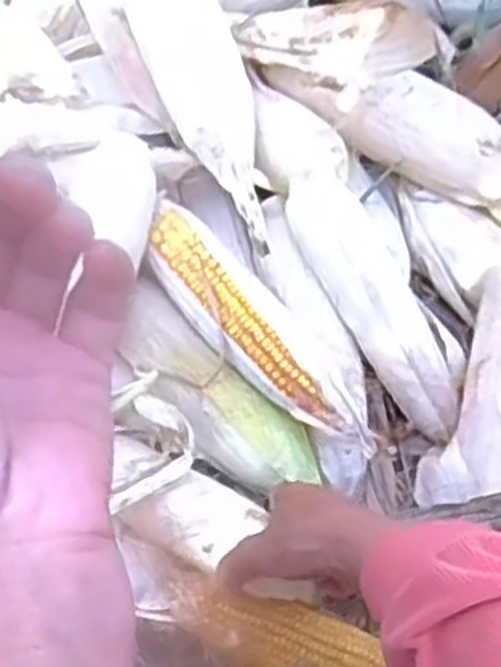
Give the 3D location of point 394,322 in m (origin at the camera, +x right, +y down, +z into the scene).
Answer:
(0.105, -0.007, 0.663)

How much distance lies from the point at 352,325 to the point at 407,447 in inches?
4.18

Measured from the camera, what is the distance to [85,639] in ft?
0.710

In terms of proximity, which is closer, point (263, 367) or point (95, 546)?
point (95, 546)

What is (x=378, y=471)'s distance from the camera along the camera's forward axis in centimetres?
68.9

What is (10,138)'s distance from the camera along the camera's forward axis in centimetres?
69.1

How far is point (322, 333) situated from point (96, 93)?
9.79 inches

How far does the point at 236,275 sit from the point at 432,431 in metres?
0.189

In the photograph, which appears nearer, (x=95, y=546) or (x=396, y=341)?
(x=95, y=546)

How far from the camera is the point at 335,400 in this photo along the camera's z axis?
629mm

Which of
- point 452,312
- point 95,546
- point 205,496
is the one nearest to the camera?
point 95,546

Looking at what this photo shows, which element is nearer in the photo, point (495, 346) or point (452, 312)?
point (495, 346)

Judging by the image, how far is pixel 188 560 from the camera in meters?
0.590

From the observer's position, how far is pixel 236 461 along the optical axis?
643 millimetres

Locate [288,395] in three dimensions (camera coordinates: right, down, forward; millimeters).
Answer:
(27, 45, 628)

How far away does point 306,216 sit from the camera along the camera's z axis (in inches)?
25.85

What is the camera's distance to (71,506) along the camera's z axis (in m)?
0.221

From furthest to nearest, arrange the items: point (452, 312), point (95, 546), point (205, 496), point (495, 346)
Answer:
point (452, 312) > point (495, 346) > point (205, 496) > point (95, 546)

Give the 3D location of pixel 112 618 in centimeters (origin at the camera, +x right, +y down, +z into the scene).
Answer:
(-3.6, 7.4, 22.4)

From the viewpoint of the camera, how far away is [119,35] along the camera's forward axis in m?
0.714

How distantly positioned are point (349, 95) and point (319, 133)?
4.6 centimetres

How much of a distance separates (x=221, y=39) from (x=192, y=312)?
0.207m

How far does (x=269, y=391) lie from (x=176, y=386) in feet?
0.222
